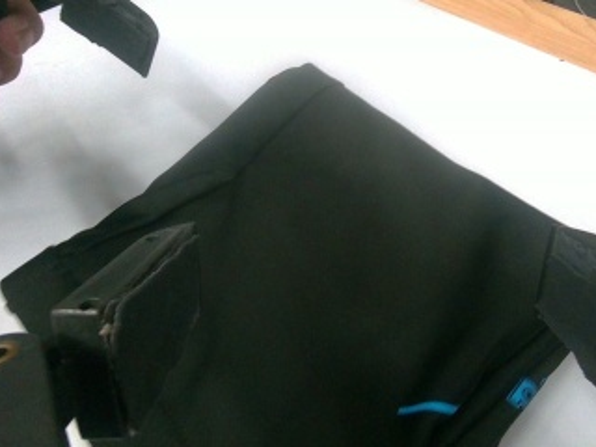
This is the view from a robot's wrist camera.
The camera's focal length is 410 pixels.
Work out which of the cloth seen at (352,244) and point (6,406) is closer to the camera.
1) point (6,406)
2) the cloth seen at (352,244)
1
